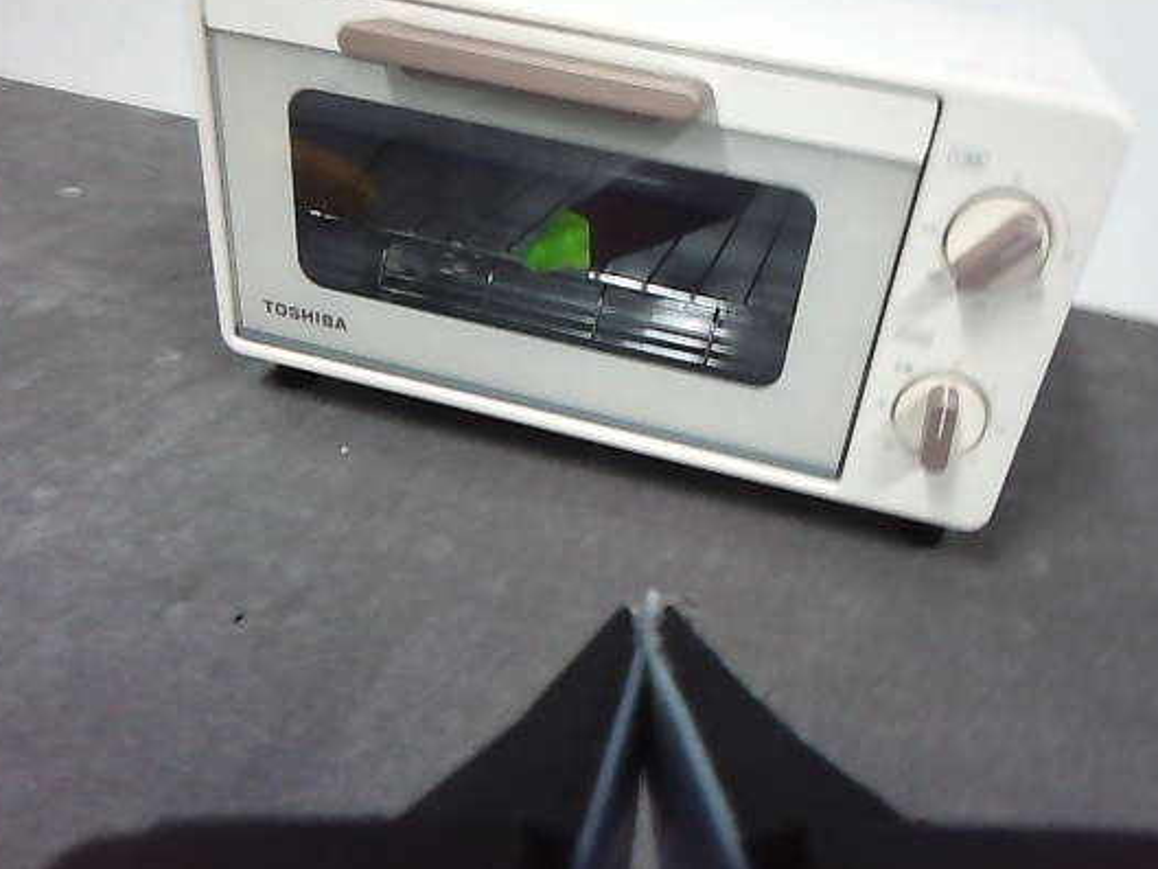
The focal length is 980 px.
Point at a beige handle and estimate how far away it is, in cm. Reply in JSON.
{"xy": [624, 90], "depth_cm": 33.5}
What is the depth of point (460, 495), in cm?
43.6
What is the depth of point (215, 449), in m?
0.441
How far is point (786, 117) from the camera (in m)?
0.355
